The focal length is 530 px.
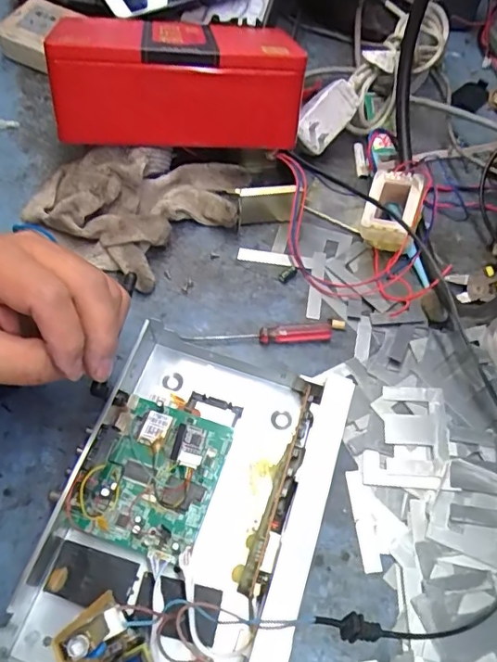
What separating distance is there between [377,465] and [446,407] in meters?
0.070

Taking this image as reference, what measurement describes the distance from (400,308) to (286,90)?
0.199 m

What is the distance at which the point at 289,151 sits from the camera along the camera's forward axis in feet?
1.489

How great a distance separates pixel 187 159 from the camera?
0.472 m

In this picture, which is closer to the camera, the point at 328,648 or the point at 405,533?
the point at 328,648

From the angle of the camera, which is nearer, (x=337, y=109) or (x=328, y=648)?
(x=328, y=648)

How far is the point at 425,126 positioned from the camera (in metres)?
0.540

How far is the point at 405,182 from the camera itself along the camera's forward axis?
0.450m

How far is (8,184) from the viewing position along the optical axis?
1.565ft

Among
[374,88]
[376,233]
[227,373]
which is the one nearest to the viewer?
[227,373]

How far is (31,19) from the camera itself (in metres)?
0.524

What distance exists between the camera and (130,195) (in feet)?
1.423

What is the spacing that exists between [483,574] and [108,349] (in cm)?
27.8

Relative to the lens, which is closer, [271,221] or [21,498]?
[21,498]

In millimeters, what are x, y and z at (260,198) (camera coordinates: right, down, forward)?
(10, -118, 471)

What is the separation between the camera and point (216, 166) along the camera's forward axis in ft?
1.554

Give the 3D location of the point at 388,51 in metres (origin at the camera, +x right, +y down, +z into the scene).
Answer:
(0.133, -0.265, 0.499)

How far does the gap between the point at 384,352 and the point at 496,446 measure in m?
0.106

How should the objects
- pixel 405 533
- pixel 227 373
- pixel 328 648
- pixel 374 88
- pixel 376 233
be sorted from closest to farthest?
1. pixel 328 648
2. pixel 405 533
3. pixel 227 373
4. pixel 376 233
5. pixel 374 88

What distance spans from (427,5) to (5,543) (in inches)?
23.81

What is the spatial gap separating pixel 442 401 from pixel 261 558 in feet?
0.577

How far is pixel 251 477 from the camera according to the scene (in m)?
0.371

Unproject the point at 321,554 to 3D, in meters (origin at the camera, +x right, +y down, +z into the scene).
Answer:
(0.049, 0.150, 0.351)
